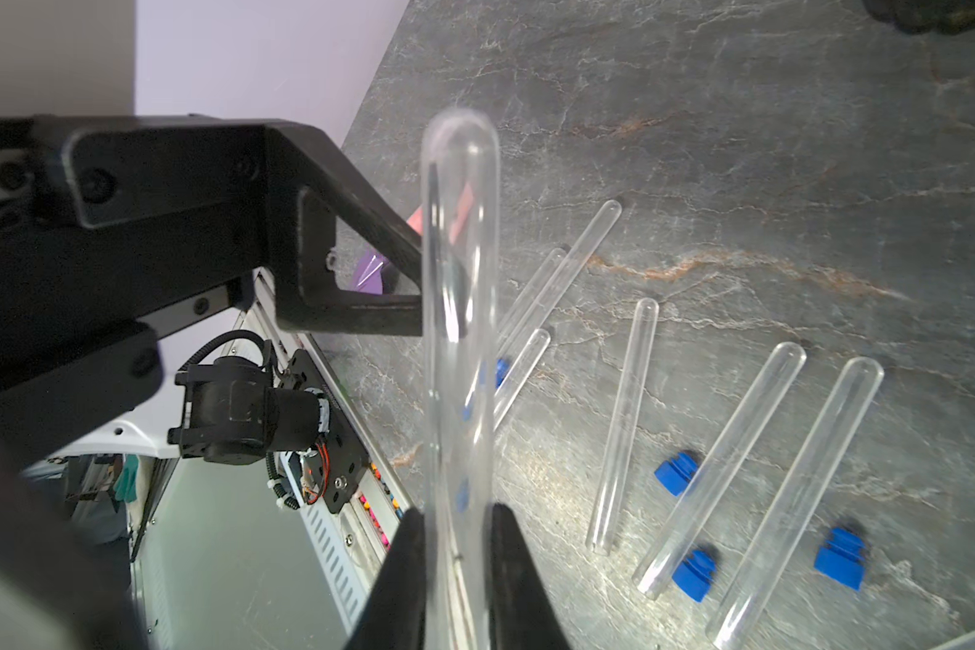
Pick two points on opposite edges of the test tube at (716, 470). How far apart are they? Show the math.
Actual size ≈ 15.5 cm
Opposite edges: (642, 592), (795, 343)
Size in the image = sqrt((795 - 642)^2 + (592 - 343)^2) = 292 px
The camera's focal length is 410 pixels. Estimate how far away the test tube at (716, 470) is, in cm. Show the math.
Distance = focal length * actual size / size in the image = 410 * 15.5 / 292 = 21.8 cm
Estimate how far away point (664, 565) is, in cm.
23.5
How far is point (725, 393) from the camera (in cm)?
23.6
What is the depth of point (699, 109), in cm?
28.1
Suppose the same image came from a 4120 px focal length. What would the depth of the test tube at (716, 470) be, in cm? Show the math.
Distance = focal length * actual size / size in the image = 4120 * 15.5 / 292 = 218.7 cm
